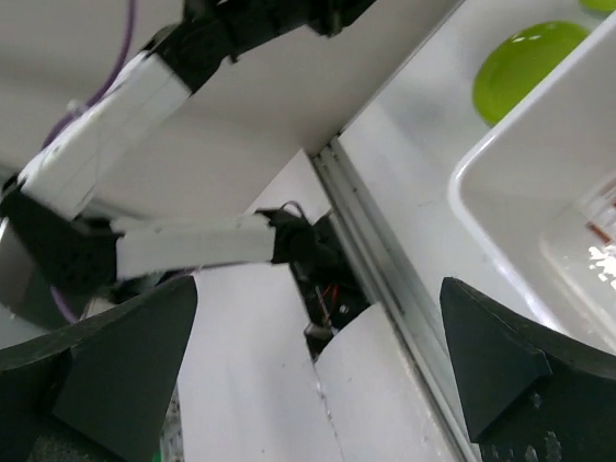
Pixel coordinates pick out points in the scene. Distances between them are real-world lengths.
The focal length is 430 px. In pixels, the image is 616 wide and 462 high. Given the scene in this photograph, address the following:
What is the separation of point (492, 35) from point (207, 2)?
418 millimetres

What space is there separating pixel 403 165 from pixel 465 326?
565 millimetres

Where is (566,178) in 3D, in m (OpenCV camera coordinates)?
(0.253, -0.051, 0.405)

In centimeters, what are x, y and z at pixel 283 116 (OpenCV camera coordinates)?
(-4.6, -21.6, 81.6)

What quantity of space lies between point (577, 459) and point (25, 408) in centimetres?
8.8

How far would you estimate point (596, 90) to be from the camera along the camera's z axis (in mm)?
350

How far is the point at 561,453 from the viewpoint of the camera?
0.224 feet

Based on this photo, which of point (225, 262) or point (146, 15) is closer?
point (225, 262)

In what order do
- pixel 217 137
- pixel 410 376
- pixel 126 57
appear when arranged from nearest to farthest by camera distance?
1. pixel 410 376
2. pixel 126 57
3. pixel 217 137

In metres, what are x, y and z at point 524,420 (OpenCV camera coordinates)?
(0.043, 0.037, 0.082)

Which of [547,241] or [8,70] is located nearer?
[547,241]

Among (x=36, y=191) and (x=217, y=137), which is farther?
(x=217, y=137)

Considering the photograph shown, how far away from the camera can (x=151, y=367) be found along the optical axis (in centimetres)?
11.6

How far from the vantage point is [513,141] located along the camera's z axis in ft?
1.19

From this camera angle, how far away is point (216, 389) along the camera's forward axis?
815mm

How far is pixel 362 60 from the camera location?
77.8cm

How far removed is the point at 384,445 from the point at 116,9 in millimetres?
705

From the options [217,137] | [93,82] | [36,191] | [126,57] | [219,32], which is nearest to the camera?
[36,191]

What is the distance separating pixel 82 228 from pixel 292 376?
0.38 m

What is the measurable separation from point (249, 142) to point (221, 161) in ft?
0.22

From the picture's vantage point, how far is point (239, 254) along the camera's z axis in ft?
1.83

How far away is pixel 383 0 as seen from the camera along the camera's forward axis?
0.71 m

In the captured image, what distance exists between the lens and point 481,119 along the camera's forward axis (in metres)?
0.58
